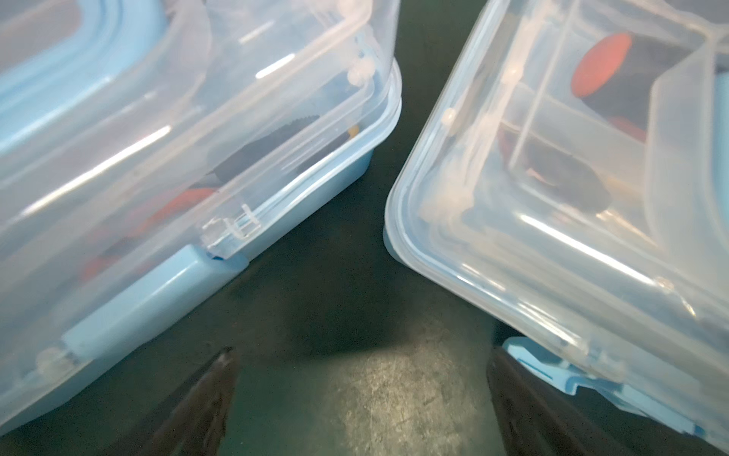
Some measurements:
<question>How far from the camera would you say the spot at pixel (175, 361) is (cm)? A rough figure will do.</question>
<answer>The range from the camera to the spot at pixel (175, 361) is 16 cm.</answer>
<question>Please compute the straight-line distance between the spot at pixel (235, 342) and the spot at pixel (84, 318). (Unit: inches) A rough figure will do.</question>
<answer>The real-world distance between the spot at pixel (235, 342) and the spot at pixel (84, 318) is approximately 3 in.</answer>
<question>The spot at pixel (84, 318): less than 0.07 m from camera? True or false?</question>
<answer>False</answer>
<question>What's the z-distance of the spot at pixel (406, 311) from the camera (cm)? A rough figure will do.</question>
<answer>The depth of the spot at pixel (406, 311) is 17 cm.</answer>
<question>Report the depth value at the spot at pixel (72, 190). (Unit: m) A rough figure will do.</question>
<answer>Relative to the camera, the spot at pixel (72, 190) sits at a depth of 0.07 m.</answer>
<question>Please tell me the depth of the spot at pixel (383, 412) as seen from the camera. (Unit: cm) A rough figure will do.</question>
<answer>The distance between the lens and the spot at pixel (383, 412) is 16 cm.</answer>
